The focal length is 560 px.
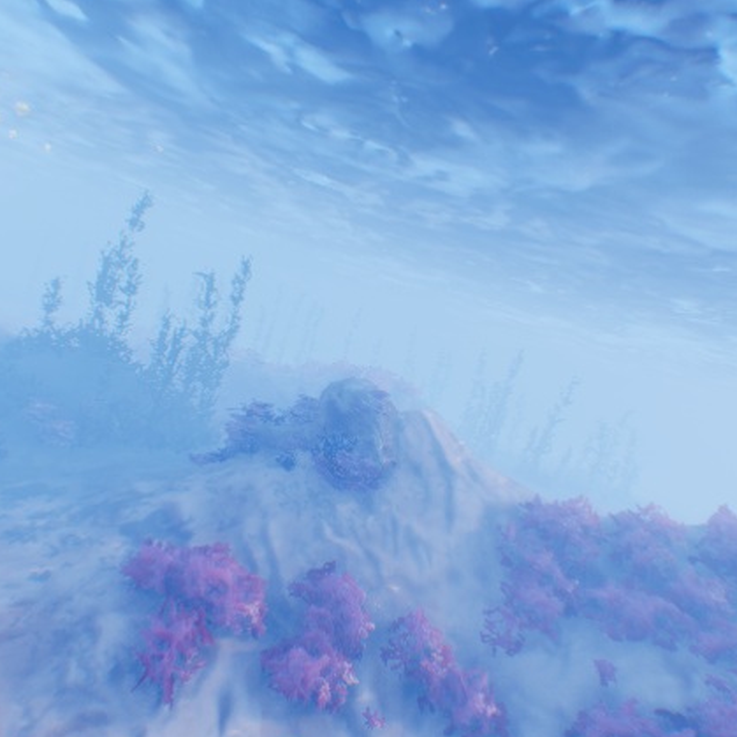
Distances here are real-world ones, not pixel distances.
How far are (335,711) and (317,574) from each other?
262 cm

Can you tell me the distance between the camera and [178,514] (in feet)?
41.2

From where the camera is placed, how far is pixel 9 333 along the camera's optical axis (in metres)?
22.9

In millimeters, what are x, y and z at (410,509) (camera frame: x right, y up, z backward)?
(1002, -3386, -13582)

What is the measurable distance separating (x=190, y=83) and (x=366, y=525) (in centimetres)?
1625

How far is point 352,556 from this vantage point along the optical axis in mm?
12168

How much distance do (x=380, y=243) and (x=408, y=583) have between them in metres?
30.9

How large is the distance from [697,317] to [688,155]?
21530mm

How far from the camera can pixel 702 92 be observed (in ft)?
37.3

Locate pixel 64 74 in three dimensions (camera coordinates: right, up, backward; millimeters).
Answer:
(-12514, 12057, -22831)

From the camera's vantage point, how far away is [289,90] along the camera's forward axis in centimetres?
1752

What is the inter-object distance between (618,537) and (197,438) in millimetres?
15528

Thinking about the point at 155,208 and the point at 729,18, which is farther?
the point at 155,208

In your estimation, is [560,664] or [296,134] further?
[296,134]

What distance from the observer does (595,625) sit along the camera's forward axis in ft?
39.4

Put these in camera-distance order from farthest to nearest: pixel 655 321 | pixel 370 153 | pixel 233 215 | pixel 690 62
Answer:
pixel 233 215
pixel 655 321
pixel 370 153
pixel 690 62

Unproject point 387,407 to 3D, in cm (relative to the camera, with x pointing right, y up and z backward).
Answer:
(53, -110, -1602)

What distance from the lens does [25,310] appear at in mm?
45733

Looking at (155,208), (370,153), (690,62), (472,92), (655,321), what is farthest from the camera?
(155,208)

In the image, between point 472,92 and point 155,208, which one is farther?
point 155,208

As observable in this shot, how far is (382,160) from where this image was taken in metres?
21.6

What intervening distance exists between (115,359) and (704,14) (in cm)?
2090

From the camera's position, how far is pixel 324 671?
9.61m
